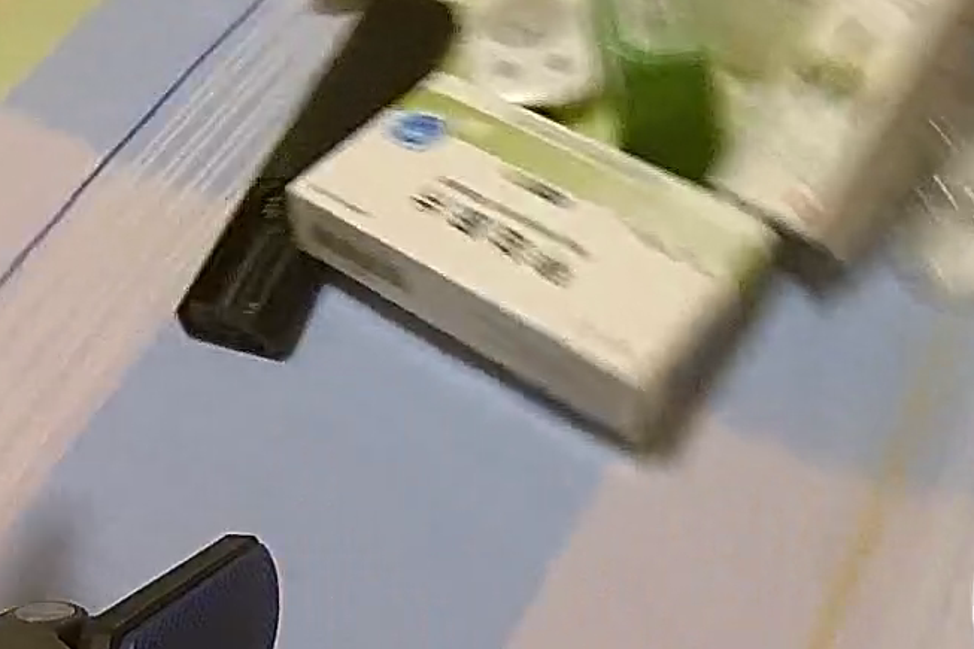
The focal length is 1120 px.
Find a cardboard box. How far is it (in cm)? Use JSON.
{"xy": [589, 272], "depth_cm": 29.2}
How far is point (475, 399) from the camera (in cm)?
30.6
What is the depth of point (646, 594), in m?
0.269
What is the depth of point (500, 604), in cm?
27.0
